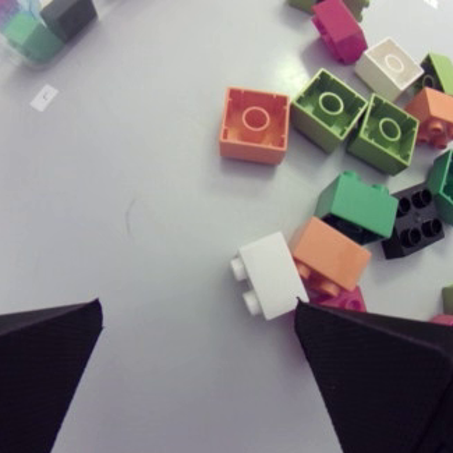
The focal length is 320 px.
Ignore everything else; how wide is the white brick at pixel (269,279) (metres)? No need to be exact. 0.02
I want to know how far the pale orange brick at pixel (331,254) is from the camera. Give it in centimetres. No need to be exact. 12
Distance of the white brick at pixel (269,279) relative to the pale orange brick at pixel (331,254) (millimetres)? 28
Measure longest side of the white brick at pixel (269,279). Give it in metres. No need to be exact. 0.03
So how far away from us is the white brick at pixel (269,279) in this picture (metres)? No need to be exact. 0.12
